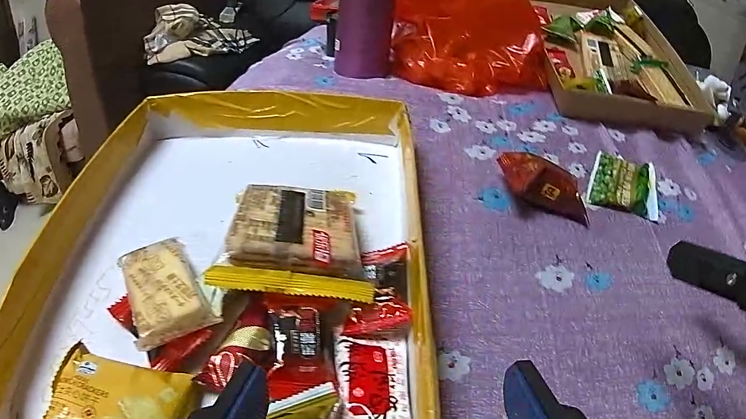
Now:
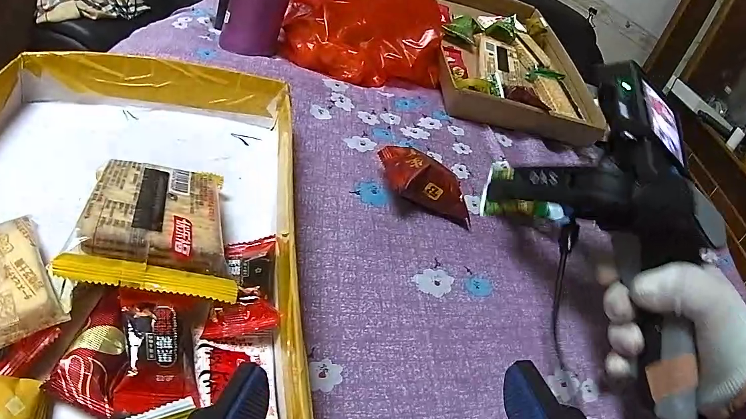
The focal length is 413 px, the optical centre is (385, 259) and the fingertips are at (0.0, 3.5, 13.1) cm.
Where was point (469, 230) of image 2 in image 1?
[588, 227]
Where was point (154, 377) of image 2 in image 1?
[298, 369]
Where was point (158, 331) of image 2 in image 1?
[302, 329]
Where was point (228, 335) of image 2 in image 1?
[365, 331]
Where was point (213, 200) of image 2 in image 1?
[347, 214]
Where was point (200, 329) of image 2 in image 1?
[340, 326]
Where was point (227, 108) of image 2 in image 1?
[351, 130]
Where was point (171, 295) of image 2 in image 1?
[313, 297]
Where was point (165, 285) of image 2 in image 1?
[307, 289]
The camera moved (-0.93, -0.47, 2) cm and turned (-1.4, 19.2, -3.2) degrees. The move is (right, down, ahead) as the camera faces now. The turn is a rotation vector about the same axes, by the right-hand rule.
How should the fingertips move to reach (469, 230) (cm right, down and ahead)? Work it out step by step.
Same point in image 1: (588, 227)
Lens distortion: too large to triangulate
Depth by eye ≈ 30.0 cm
Right of the camera = (x - centre x) × depth / focal length = (469 - 385) × 30.0 / 413 = 6.1 cm
Down from the camera = (y - centre y) × depth / focal length = (230 - 259) × 30.0 / 413 = -2.1 cm
Offset = (right, down, depth) - fingertips = (6.1, -2.1, 30.0) - (0.0, 3.5, 13.1) = (6.1, -5.6, 16.9) cm
Is that point where the fingertips would close? no
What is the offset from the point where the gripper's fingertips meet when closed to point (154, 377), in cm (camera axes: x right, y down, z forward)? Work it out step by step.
Same point in image 1: (298, 369)
Lens distortion: too large to triangulate
Depth by eye ≈ 14.0 cm
Right of the camera ≈ -9.1 cm
Down from the camera ≈ 4.7 cm
Offset = (right, down, depth) - fingertips = (-9.1, 4.7, 14.0) - (0.0, 3.5, 13.1) = (-9.1, 1.2, 0.9) cm
Is that point where the fingertips would close? no
